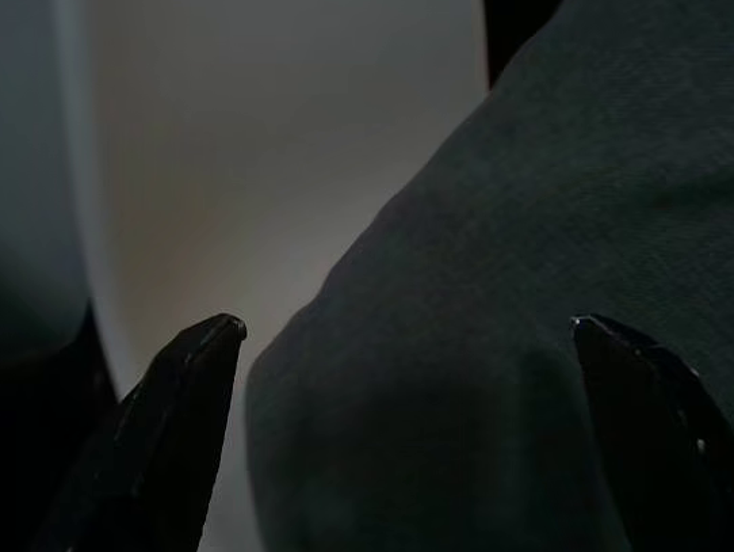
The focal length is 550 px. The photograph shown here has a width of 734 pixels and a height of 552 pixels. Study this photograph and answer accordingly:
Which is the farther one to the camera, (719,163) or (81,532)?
(719,163)

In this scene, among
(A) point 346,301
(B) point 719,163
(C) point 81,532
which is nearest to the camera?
(C) point 81,532

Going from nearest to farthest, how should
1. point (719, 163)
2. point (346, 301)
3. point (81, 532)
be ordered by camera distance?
point (81, 532)
point (719, 163)
point (346, 301)

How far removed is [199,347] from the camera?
89mm

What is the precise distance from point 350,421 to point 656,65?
123 millimetres

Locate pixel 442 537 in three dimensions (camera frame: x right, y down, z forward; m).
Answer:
(0.020, 0.070, 0.148)

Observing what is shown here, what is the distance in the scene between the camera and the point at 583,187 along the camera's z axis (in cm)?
13.7

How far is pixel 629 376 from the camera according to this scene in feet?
0.30

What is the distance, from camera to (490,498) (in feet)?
0.46

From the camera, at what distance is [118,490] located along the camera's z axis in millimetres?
66

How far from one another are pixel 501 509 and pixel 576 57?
11.8 cm

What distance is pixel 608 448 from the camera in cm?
9.8

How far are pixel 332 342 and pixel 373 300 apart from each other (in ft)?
0.06

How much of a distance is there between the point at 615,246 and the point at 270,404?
4.65 inches

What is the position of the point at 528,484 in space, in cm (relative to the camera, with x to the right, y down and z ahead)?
(3.9, 5.1, 13.5)

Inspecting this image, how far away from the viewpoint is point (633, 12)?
0.449 feet

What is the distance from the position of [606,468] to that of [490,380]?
4.9 centimetres

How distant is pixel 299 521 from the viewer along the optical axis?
0.571 feet

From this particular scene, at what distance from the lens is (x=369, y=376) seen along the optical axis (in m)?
0.16

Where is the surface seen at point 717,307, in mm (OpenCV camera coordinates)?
(80, 7, 125)

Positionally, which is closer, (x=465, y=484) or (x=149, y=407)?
(x=149, y=407)

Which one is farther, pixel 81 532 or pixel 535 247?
pixel 535 247

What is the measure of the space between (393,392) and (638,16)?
0.12 meters
